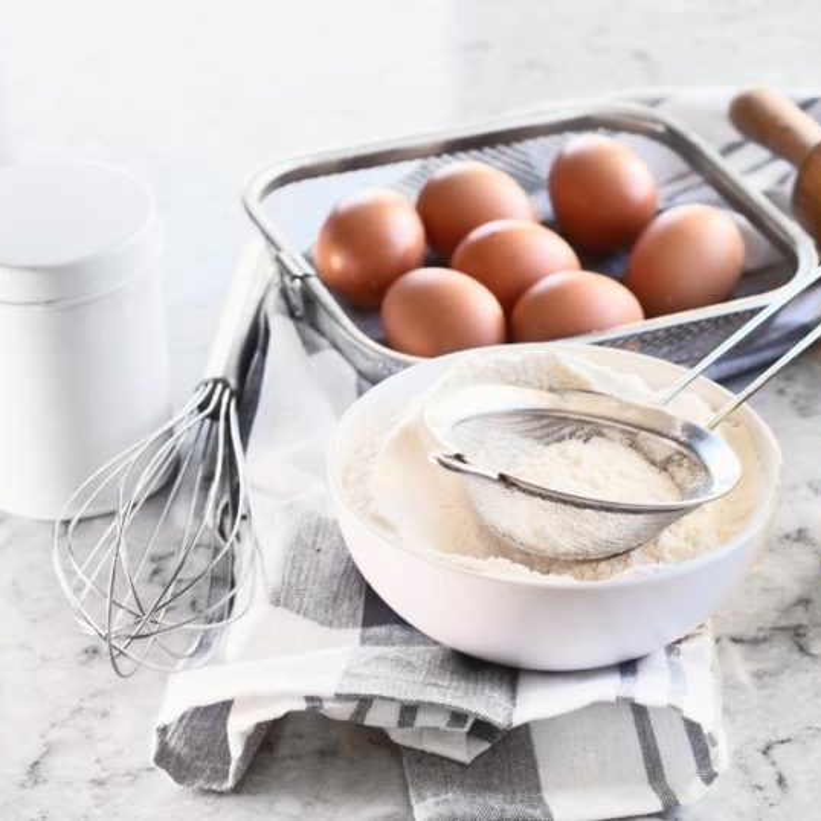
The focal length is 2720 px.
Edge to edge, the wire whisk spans 8.4cm.
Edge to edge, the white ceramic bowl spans 16.0cm.
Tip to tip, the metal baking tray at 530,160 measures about 29.1cm.
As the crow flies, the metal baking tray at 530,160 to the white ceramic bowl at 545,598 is 46.9cm.
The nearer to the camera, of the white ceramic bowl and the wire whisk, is the white ceramic bowl.
